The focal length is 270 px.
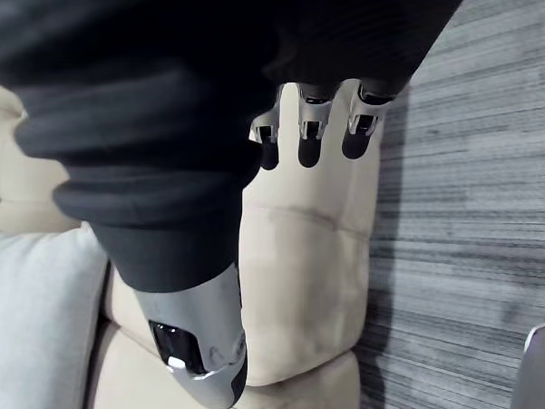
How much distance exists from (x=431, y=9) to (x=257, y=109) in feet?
0.143

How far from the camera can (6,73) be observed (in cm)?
4.4

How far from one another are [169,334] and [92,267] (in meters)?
0.568

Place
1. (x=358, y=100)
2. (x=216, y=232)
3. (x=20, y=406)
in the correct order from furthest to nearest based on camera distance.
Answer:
1. (x=20, y=406)
2. (x=358, y=100)
3. (x=216, y=232)

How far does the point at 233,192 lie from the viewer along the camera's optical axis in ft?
0.204

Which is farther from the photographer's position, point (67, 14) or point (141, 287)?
point (141, 287)

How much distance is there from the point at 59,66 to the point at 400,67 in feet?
0.268

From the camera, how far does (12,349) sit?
45.0 centimetres

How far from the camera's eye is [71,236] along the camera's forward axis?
537mm

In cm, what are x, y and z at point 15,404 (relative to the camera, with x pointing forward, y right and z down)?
(42.4, -43.1, 33.5)

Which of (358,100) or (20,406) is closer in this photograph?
(358,100)

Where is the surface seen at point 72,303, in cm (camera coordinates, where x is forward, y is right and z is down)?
(50.3, -37.9, 18.7)

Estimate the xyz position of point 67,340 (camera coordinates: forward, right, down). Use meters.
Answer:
(0.488, -0.380, 0.252)

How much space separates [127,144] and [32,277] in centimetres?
63.6

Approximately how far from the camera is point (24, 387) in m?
0.438

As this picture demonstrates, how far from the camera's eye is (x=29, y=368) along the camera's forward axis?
448 mm

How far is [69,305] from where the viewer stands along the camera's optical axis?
50.0 centimetres

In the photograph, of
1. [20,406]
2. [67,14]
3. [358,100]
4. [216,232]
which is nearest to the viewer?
[67,14]

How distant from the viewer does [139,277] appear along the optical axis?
0.206ft

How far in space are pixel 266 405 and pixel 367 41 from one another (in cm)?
39.4

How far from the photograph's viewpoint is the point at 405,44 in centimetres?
7.1

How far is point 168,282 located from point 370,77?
8.0 cm
